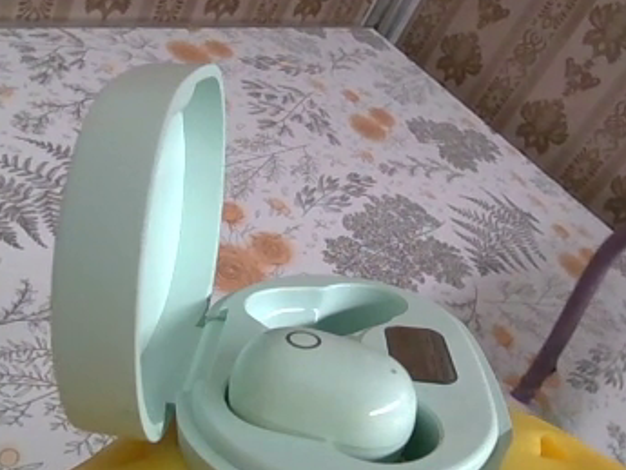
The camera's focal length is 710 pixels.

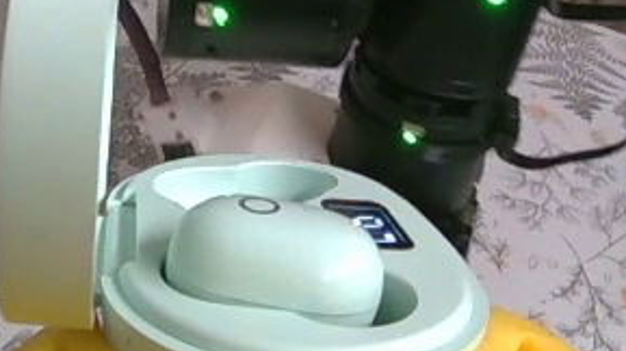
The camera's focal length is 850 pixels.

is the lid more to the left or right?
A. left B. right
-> A
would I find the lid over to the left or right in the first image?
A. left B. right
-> A
